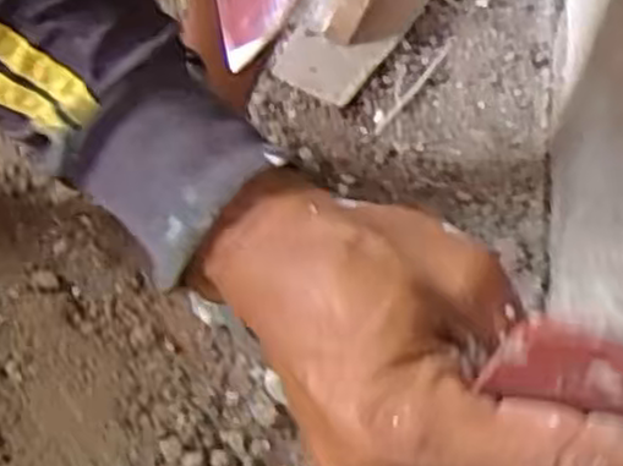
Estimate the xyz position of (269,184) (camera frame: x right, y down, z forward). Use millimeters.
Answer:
(-14, -16, 281)

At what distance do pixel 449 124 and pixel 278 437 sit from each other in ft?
1.312

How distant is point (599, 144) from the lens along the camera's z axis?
72.9 centimetres

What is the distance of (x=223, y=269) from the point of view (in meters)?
0.286

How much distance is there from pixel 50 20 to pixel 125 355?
470mm

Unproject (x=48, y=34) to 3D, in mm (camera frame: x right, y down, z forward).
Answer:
(-92, -69, 296)

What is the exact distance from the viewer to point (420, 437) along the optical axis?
0.741 ft

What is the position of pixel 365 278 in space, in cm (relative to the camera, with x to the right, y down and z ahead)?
(1.4, 1.2, 24.9)

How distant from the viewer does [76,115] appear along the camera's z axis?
287 mm

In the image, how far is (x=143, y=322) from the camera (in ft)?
2.448

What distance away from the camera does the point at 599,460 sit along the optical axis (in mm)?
215

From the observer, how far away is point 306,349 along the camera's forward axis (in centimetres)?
25.4

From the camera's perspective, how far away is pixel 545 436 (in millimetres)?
221

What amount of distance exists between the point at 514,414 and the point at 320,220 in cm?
7.9

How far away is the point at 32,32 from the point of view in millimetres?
297
